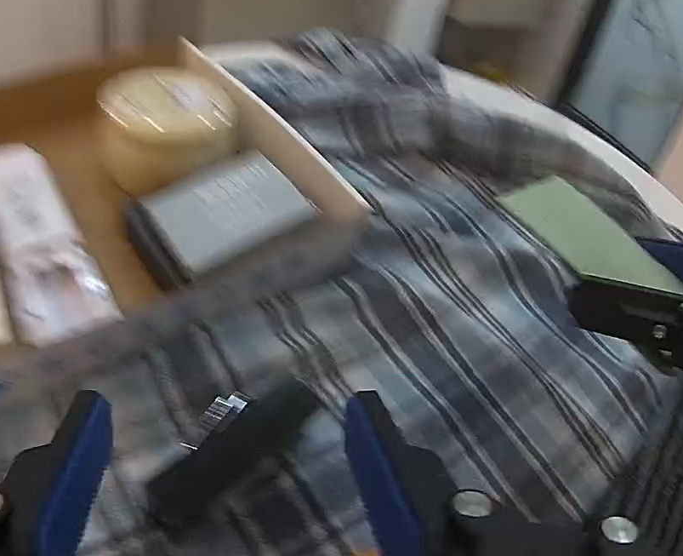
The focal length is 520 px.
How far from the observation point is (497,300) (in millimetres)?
294

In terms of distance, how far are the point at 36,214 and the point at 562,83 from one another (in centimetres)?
274.9

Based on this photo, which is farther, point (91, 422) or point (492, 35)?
point (492, 35)

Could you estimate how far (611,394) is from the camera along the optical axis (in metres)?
0.264

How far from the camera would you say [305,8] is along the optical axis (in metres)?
1.352

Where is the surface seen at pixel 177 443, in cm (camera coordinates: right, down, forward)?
(-6.2, 6.5, 18.9)

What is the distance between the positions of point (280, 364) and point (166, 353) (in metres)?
0.050

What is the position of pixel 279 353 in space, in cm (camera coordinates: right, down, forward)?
(-2.7, 3.3, 22.8)

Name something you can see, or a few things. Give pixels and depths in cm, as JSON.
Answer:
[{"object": "black box", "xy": [228, 452], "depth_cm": 16.1}, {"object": "plaid cloth", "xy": [440, 287], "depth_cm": 28.9}]

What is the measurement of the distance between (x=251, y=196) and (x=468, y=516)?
0.188 metres

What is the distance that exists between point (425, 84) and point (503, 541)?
1.314 feet

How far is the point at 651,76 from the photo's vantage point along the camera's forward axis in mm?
2099

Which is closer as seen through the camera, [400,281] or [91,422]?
[91,422]

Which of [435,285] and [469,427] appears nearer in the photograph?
[469,427]

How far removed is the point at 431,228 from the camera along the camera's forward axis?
0.314m

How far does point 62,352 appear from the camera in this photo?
16.5 centimetres

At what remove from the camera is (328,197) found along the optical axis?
26.5 centimetres

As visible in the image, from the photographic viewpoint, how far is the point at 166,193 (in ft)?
0.763
